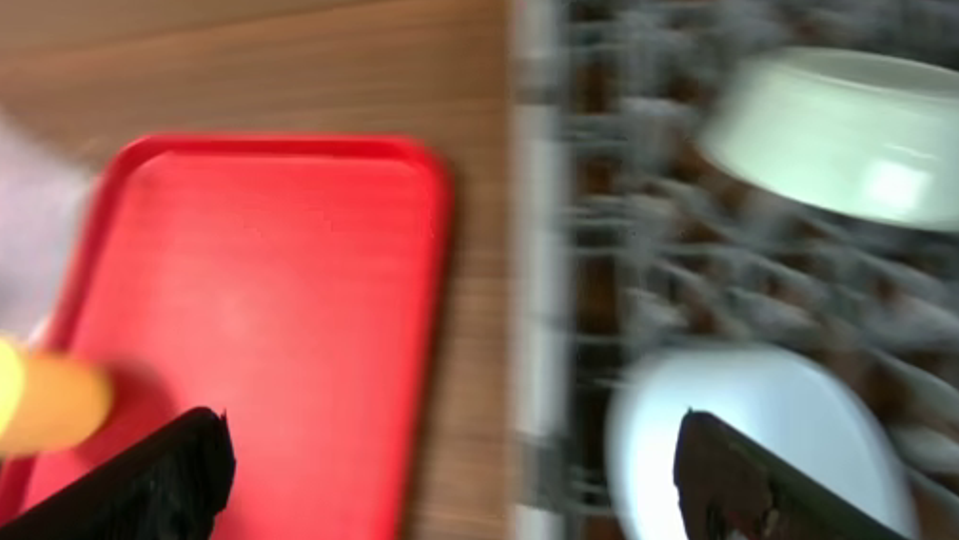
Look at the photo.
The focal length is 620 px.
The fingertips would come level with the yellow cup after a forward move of 213 millimetres.
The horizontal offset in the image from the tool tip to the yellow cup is 260 millimetres to the left.
